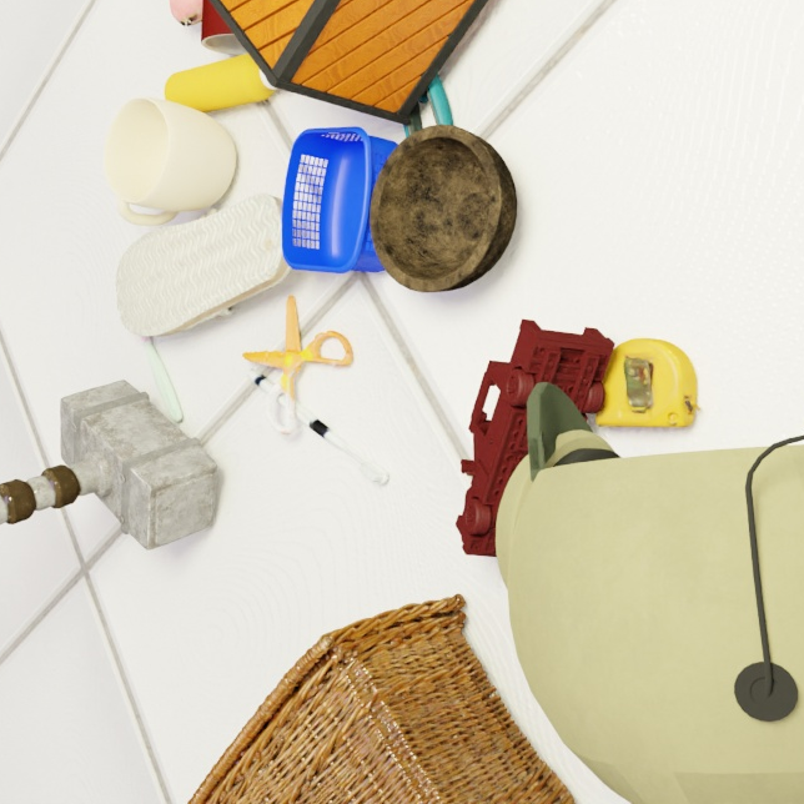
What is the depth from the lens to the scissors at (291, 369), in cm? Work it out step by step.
Edges: (348, 339), (278, 430)
Actual size parallel to the image plane ≈ 9.9 cm
Size in pixels = √((348 − 278)² + (430 − 339)²) = 115 px
Focal length ≈ 1150 px
Distance from the camera = focal length × actual size ÷ size in pixels = 1150 × 9.9 ÷ 115 = 99.0 cm
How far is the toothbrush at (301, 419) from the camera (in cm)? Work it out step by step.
Edges: (253, 367), (382, 485)
Actual size parallel to the image plane ≈ 15.0 cm
Size in pixels = √((382 − 253)² + (485 − 367)²) = 175 px
Distance from the camera = focal length × actual size ÷ size in pixels = 1150 × 15.0 ÷ 175 = 98.6 cm
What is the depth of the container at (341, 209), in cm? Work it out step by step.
Edges: (339, 127), (339, 273)
Actual size parallel to the image plane ≈ 11.8 cm
Size in pixels = 273 − 127 = 146 px
Distance from the camera = focal length × actual size ÷ size in pixels = 1150 × 11.8 ÷ 146 = 92.9 cm
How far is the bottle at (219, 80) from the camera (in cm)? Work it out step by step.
Edges: (166, 99), (262, 75)
Actual size parallel to the image plane ≈ 9.0 cm
Size in pixels = √((262 − 166)² + (99 − 75)²) = 99 px
Distance from the camera = focal length × actual size ÷ size in pixels = 1150 × 9.0 ÷ 99 = 104.5 cm
